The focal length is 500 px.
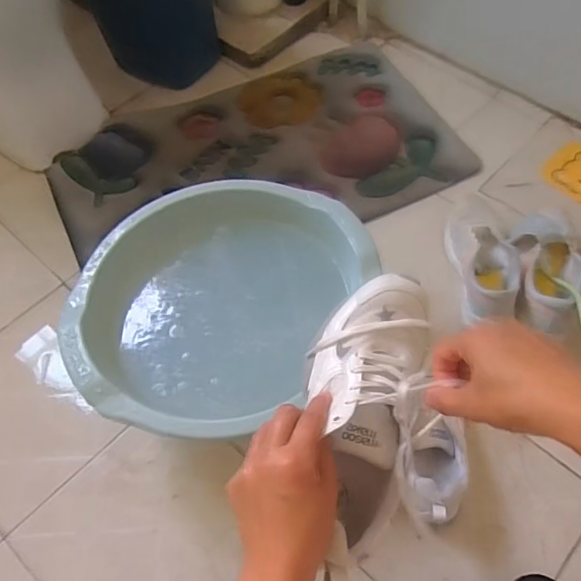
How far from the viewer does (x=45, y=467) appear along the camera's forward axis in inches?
29.90

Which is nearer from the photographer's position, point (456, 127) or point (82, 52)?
point (456, 127)

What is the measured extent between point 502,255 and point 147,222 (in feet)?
1.828

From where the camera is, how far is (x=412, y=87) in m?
1.104

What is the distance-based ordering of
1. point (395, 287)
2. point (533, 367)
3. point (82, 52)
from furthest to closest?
point (82, 52), point (395, 287), point (533, 367)

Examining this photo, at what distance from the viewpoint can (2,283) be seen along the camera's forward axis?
94.8cm

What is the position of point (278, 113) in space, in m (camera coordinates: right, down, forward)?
(-0.017, -0.350, 1.060)

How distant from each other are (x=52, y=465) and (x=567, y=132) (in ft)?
3.591

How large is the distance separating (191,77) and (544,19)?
73.7cm

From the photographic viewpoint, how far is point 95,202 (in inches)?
39.72

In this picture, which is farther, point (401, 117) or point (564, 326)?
point (401, 117)

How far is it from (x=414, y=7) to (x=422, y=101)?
22.8 cm

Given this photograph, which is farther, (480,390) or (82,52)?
(82,52)

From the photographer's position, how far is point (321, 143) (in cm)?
103.8

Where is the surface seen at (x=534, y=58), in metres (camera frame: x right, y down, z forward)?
(0.497, -0.467, 1.019)

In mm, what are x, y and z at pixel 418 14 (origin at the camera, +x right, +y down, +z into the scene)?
(288, -599, 1144)

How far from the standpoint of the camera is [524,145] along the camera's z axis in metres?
0.993

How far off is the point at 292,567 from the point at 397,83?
104.5 centimetres

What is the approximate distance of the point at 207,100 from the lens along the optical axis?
1169mm

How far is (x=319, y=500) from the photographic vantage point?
0.337 m

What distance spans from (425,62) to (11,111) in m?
0.837

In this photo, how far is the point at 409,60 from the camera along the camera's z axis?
115.9 cm

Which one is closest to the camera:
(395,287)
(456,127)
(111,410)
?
(395,287)
